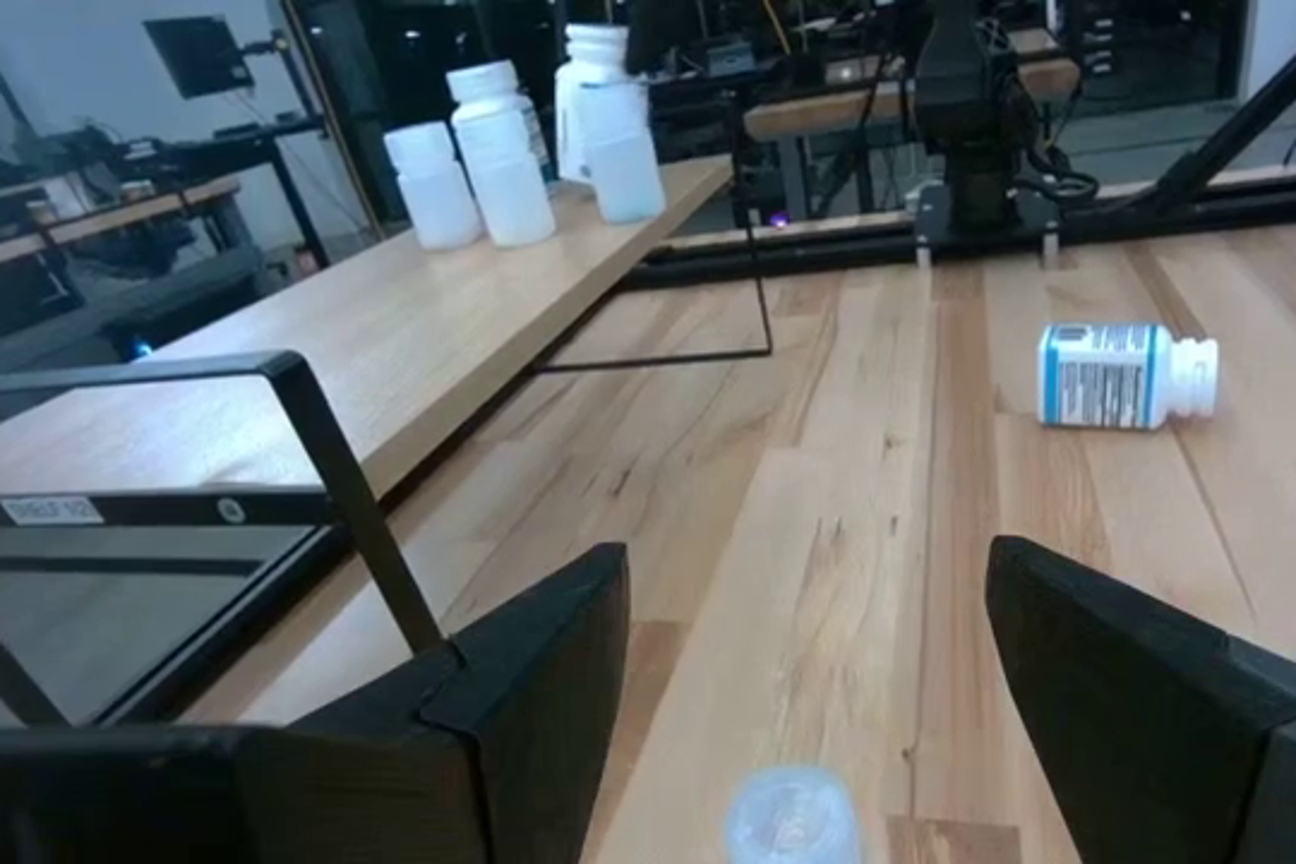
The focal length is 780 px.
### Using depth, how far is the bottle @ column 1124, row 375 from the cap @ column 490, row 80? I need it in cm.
The Euclidean distance from the bottle @ column 1124, row 375 to the cap @ column 490, row 80 measures 35.1 cm.

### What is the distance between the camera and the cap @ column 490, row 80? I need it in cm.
The distance from the camera to the cap @ column 490, row 80 is 38.6 cm.

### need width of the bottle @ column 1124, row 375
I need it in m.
The true width of the bottle @ column 1124, row 375 is 0.053 m.

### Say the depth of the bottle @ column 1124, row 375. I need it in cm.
The z-distance from the camera to the bottle @ column 1124, row 375 is 39.2 cm.

